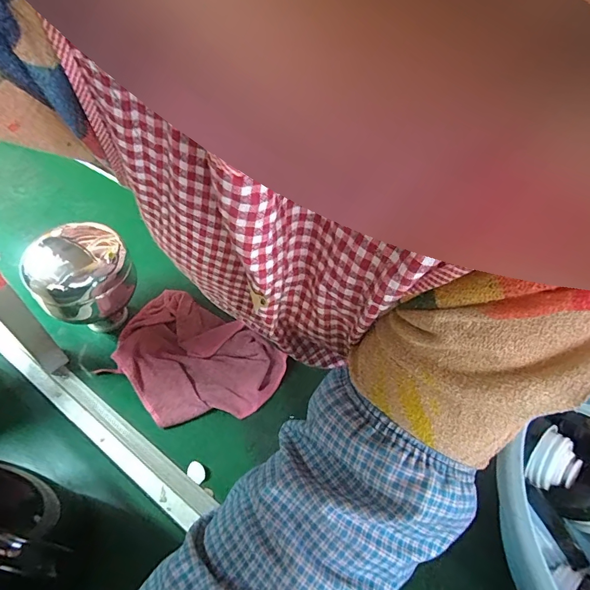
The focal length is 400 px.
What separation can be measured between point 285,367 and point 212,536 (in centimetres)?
29.5

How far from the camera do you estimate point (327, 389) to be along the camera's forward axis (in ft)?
0.875

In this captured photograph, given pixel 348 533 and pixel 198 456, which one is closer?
pixel 348 533

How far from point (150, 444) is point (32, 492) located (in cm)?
12.4

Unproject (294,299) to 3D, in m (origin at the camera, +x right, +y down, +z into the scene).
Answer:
(-0.001, 0.004, 0.304)

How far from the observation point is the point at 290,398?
532 mm

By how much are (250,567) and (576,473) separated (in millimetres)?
365

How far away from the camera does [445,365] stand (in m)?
0.209

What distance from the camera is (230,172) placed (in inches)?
7.24

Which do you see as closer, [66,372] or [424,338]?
[424,338]

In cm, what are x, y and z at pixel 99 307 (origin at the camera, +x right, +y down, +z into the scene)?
(-25.9, 1.6, 52.6)

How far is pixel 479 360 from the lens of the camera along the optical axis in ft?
0.661

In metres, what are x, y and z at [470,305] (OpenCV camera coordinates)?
(0.085, 0.005, 0.192)

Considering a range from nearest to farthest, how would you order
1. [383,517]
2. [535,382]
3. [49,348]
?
1. [535,382]
2. [383,517]
3. [49,348]

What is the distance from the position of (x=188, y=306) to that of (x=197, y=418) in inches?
6.98

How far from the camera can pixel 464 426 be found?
21.2 centimetres

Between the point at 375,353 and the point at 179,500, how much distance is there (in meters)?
0.326

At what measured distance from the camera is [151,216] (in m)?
0.304

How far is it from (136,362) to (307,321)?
1.082 feet

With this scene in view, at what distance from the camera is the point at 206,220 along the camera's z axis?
27.4cm

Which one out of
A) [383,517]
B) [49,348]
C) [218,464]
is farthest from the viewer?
[49,348]

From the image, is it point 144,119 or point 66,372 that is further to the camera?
point 66,372

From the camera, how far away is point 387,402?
0.228 m
